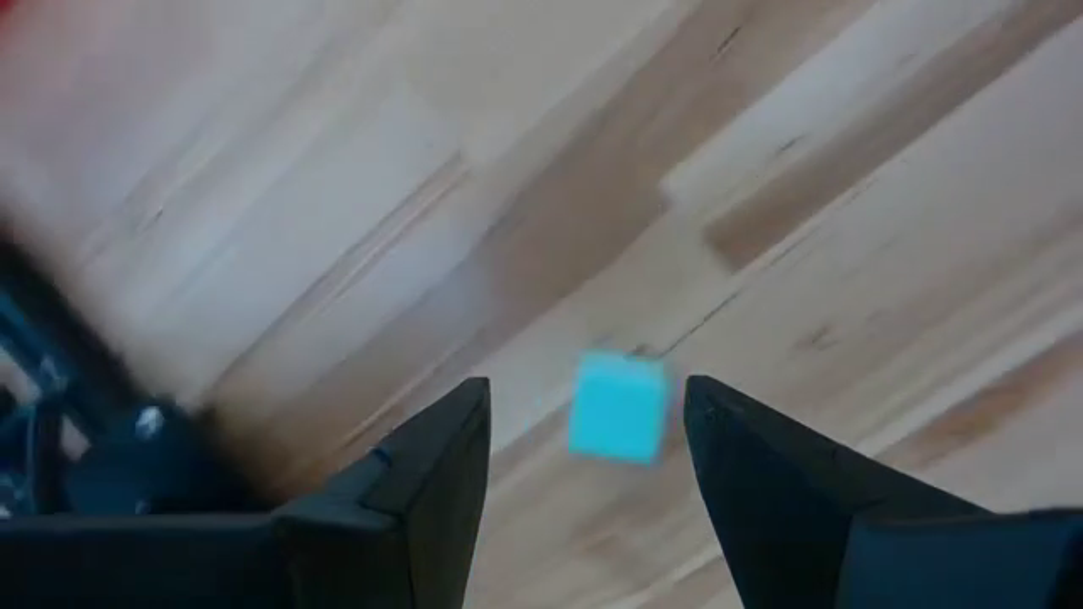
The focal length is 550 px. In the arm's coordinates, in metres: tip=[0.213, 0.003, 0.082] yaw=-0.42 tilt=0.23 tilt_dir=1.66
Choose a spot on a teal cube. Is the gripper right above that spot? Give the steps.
Teal cube: pixel (618, 406)
Going straight down, the gripper lands at: (602, 322)
Gap right in the picture: about 0.005 m
Gap up in the picture: about -0.024 m
Picture right, in the arm's axes = (cos(yaw), sin(yaw)) = (cos(-0.42), sin(-0.42)) = (0.913, -0.408)
Picture up, in the arm's axes = (-sin(yaw), cos(yaw)) = (0.408, 0.913)
Move = gap right * picture right + gap up * picture up = 0.005 * (0.913, -0.408) + (-0.024) * (0.408, 0.913) = (-0.005, -0.024) m
Goal = tip + move = (0.213, 0.003) + (-0.005, -0.024) = (0.208, -0.021) m
Distance to move = sqrt((-0.005)^2 + (-0.024)^2) = 0.025 m
Lined up (within 0.02 m)? 0.025 >= 0.02, so no
